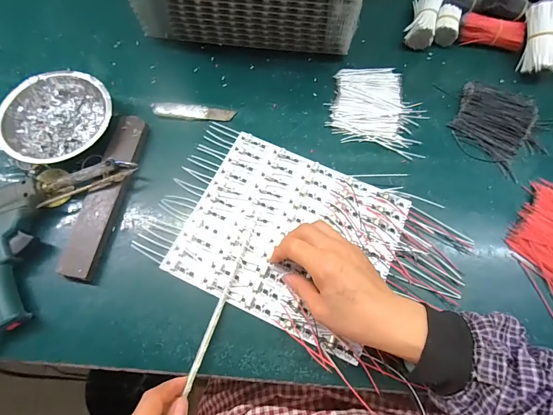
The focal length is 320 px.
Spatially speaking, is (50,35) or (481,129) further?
(50,35)

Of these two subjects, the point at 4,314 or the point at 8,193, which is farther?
the point at 8,193

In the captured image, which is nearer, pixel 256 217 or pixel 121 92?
pixel 256 217

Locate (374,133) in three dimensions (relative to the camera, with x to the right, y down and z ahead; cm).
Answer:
(12.9, -9.8, 42.4)

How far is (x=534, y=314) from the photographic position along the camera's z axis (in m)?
0.343

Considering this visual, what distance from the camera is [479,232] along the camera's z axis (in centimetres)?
38.0

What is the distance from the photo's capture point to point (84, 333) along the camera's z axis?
332 mm

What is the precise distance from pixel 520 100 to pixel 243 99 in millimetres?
374

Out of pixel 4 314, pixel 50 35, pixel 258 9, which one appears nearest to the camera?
pixel 4 314

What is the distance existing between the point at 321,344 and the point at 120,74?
43.3cm

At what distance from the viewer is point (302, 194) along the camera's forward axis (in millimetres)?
389

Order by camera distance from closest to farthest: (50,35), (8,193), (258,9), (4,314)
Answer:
(4,314) < (8,193) < (258,9) < (50,35)

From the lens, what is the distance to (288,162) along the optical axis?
405mm

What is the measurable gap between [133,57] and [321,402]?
52.2cm

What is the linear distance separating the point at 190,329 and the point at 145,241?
4.26 inches

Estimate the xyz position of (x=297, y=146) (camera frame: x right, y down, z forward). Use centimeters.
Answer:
(2.7, -7.8, 41.7)

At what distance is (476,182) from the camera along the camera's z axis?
0.404m

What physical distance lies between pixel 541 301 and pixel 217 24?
1.712ft

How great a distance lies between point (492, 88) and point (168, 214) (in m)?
0.463

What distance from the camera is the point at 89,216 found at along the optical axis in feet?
1.165

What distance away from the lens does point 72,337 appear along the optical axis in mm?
332

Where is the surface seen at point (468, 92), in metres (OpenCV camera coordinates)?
(0.262, -0.157, 0.440)

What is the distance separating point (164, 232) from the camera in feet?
1.202
